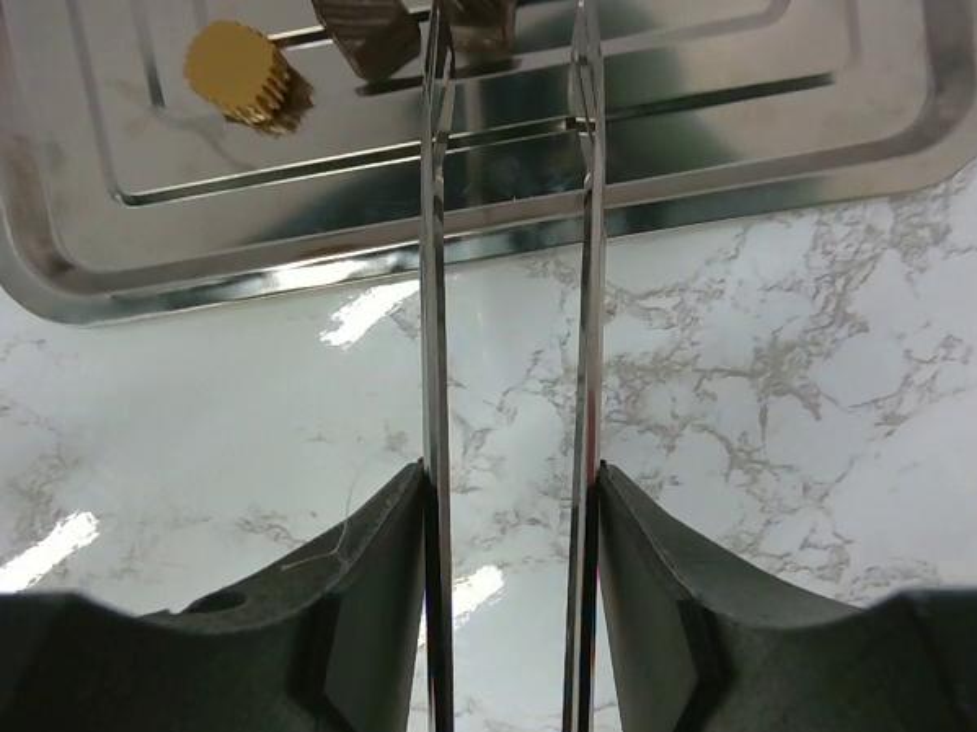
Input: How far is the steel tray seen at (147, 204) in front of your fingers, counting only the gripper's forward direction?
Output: About 11.8cm.
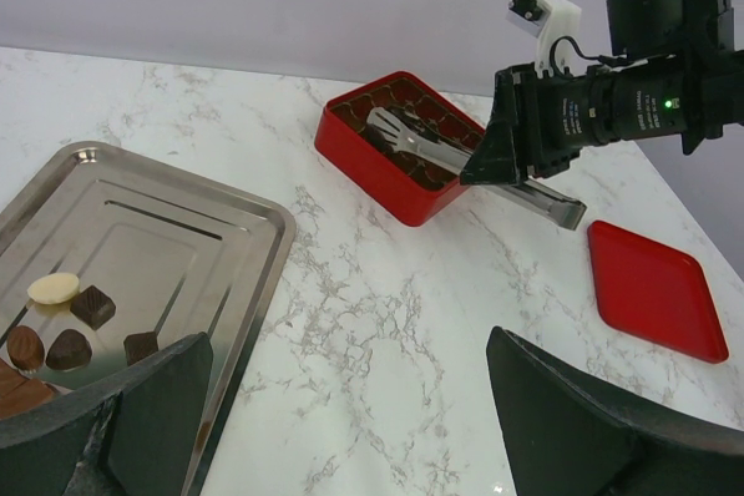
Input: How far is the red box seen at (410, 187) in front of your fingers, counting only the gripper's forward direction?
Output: About 36.1cm.
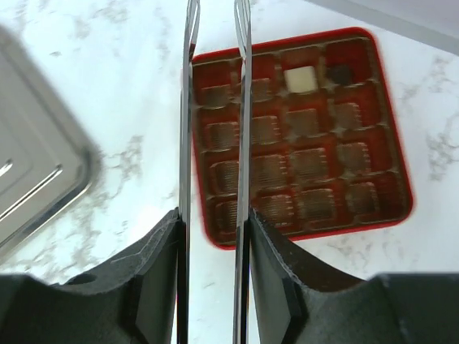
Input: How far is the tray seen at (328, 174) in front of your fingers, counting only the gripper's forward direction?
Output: About 12.8cm.
